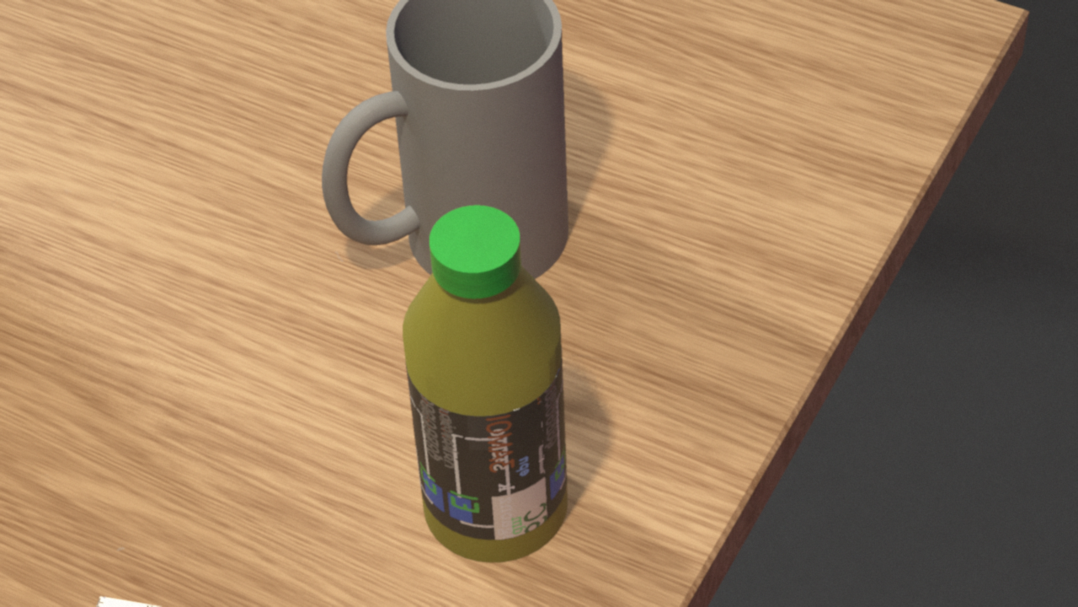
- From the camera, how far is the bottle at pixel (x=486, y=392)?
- 79.5 centimetres.
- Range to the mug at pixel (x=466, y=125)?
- 88.5 centimetres.
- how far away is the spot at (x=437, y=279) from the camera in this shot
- 78.0 centimetres.
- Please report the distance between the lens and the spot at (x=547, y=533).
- 87.2 centimetres.
